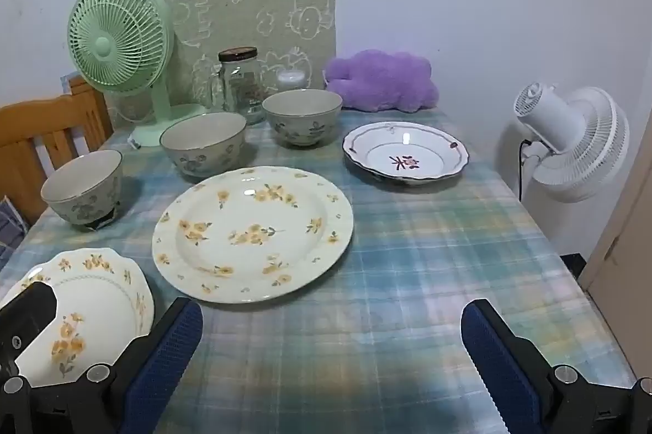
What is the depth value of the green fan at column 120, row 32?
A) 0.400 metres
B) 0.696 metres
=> A)
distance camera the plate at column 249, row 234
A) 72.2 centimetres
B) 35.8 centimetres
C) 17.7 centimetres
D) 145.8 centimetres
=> B)
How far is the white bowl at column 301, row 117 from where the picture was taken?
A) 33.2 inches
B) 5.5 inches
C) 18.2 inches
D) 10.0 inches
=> C)
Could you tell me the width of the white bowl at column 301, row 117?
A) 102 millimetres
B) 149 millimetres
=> A)
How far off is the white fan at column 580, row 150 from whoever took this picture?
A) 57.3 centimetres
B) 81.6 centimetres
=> A)
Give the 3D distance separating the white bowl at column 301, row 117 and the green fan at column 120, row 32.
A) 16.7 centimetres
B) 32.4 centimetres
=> B)
